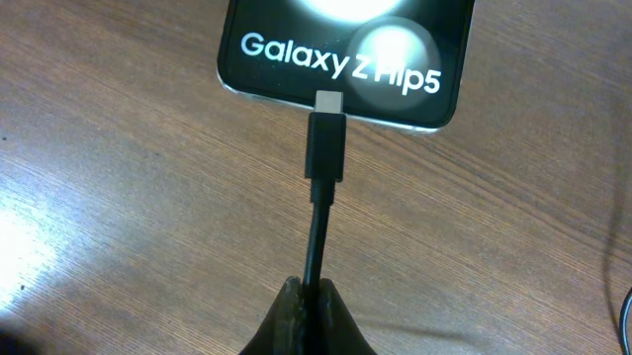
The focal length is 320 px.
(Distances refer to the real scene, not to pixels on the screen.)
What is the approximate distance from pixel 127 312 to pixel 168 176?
5.16 inches

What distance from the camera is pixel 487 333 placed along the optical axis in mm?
297

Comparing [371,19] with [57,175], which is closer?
[371,19]

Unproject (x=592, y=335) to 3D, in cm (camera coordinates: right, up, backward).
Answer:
(25.8, -14.7, -29.9)

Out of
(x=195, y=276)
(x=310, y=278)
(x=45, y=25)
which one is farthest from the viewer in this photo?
(x=45, y=25)

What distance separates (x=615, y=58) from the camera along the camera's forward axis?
357mm

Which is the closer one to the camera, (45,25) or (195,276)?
(195,276)

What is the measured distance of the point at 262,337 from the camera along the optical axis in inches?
2.39

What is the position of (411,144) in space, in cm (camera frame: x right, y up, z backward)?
(9.8, 3.3, -33.0)

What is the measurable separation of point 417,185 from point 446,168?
0.035 meters

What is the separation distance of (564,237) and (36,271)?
20.04 inches

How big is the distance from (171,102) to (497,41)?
1.193 ft

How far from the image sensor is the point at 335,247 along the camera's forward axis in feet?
1.009

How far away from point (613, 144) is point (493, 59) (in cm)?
15.2

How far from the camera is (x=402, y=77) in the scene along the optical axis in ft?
0.305

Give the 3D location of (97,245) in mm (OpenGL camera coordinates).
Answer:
(-209, -65, -303)

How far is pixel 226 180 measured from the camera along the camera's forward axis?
0.318 meters

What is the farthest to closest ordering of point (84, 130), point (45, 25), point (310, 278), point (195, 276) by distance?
point (45, 25) > point (84, 130) > point (195, 276) > point (310, 278)

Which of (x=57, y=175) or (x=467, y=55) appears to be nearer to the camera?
(x=57, y=175)

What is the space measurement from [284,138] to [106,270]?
210 mm

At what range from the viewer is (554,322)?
11.81 inches

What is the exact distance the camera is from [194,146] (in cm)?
32.4

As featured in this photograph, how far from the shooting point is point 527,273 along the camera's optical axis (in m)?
0.308
